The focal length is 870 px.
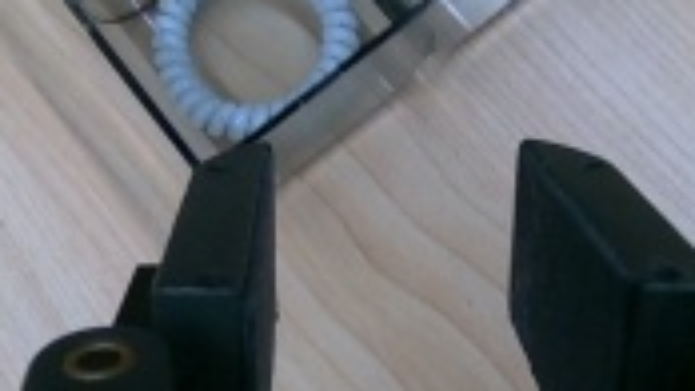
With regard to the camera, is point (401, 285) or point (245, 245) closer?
point (245, 245)

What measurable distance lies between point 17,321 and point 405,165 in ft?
0.34

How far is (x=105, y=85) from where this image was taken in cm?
22.6

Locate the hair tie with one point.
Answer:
(257, 37)

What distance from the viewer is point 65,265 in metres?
0.22

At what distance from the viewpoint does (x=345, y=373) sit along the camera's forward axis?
0.21m

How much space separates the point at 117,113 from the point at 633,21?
0.14m

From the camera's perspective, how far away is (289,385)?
0.684 feet

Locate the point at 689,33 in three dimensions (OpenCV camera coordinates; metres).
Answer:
(0.087, -0.042, 0.223)

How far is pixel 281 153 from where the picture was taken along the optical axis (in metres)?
0.19

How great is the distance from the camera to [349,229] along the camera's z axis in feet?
0.71

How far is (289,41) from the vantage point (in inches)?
8.88

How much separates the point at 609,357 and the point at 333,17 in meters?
0.16

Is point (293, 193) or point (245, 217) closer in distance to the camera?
point (245, 217)

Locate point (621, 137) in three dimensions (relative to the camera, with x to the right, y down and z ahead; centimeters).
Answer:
(6.8, -1.5, 21.8)

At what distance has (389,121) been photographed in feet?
0.72

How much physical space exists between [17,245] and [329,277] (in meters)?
0.08
